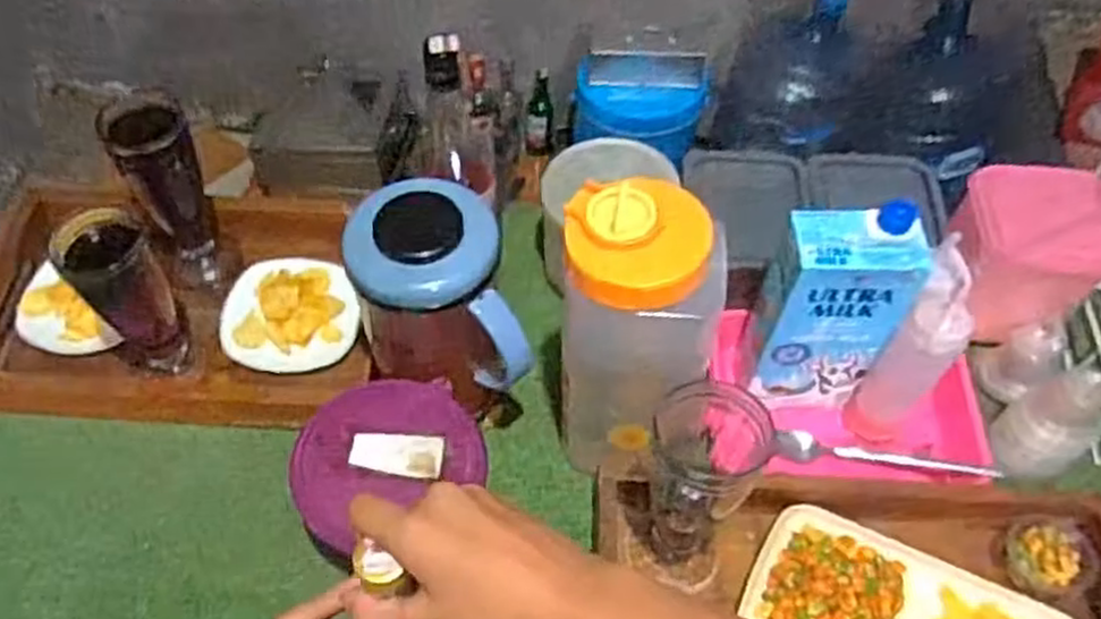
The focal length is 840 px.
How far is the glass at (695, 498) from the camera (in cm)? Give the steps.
Opposite edges: (739, 387), (647, 570)
Actual span ~ 15.3 cm
Apparent span = sqrt((739 - 647)**2 + (570 - 387)**2) = 205 px
Depth = focal length * actual span / apparent span = 840 * 15.3 / 205 = 62.7 cm
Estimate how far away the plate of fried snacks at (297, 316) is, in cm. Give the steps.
Opposite edges: (219, 316), (360, 316)
Actual span ~ 14.2 cm
Apparent span = 360 - 219 = 141 px
Depth = focal length * actual span / apparent span = 840 * 14.2 / 141 = 84.6 cm
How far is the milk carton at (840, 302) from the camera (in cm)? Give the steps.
Opposite edges: (888, 202), (808, 403)
Actual span ~ 17.8 cm
Apparent span = sqrt((888 - 808)**2 + (403 - 202)**2) = 216 px
Depth = focal length * actual span / apparent span = 840 * 17.8 / 216 = 69.2 cm
